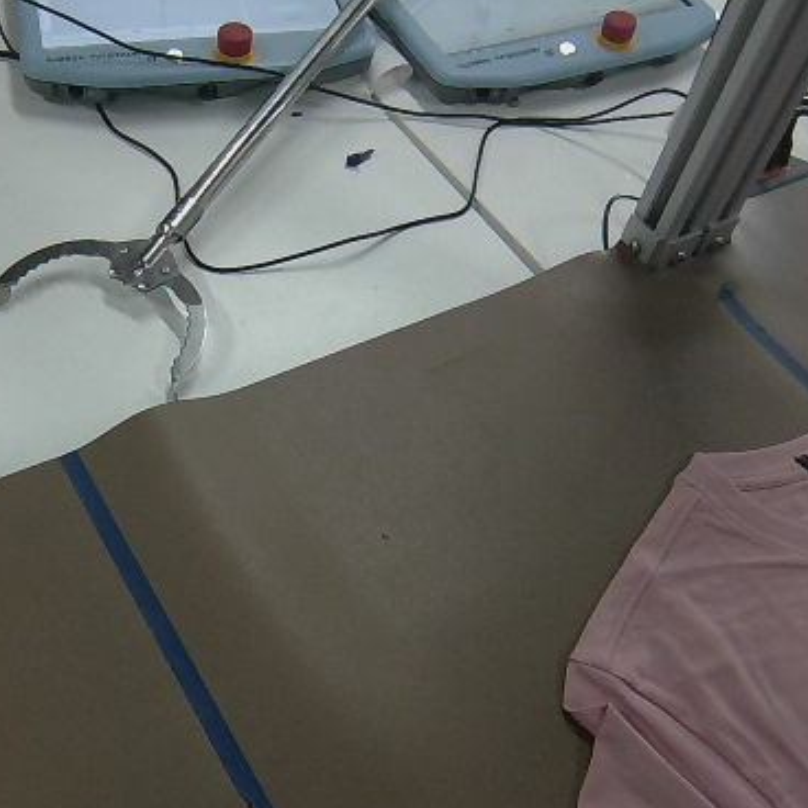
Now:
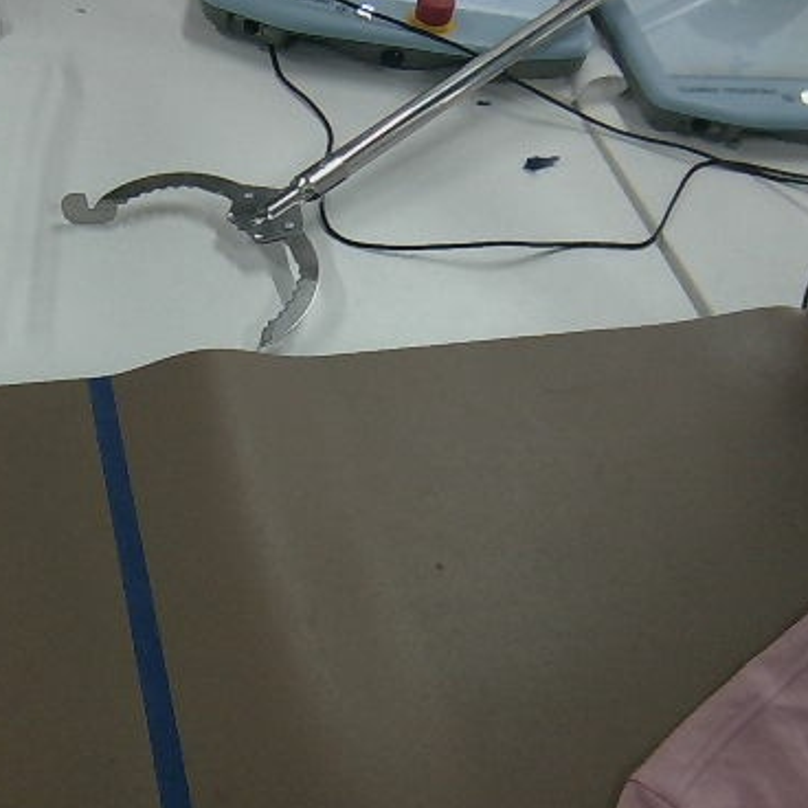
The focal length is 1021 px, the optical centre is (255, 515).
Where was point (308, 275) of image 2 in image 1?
[195, 310]
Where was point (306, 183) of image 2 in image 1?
[169, 228]
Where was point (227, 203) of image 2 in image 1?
[106, 262]
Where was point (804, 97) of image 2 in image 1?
[562, 49]
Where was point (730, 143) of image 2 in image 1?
[510, 103]
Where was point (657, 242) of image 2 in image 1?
[473, 206]
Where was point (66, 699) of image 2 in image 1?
[131, 721]
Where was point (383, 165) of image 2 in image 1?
[226, 193]
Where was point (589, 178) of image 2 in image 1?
[403, 162]
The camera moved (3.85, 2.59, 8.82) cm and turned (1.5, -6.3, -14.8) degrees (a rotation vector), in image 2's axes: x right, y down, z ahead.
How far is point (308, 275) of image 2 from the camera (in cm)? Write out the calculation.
Same point in image 1: (195, 310)
Lens distortion: small
Corrected for the turn = (195, 310) rotated by (-1.5, 6.3, 14.8) degrees = (357, 343)
Disparity in y = 343 - 275 = 68 px
Pixels from centre = 343 - 515 = -172 px
Depth = (focal length × move down - pixels from centre × move ahead) / disparity = (1021 × 2.59 - (-172) × 8.82) / 68 = (2644.39 - (-1517.04)) / 68 = 4161.43 / 68 = 61.2 cm
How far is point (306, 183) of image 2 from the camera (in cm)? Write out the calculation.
Same point in image 1: (169, 228)
Lens distortion: small
Corrected for the turn = (169, 228) rotated by (-1.5, 6.3, 14.8) degrees = (353, 258)
Disparity in y = 258 - 183 = 75 px
Pixels from centre = 258 - 515 = -257 px
Depth = (focal length × move down - pixels from centre × move ahead) / disparity = (1021 × 2.59 - (-257) × 8.82) / 75 = (2644.39 - (-2266.74)) / 75 = 4911.13 / 75 = 65.5 cm
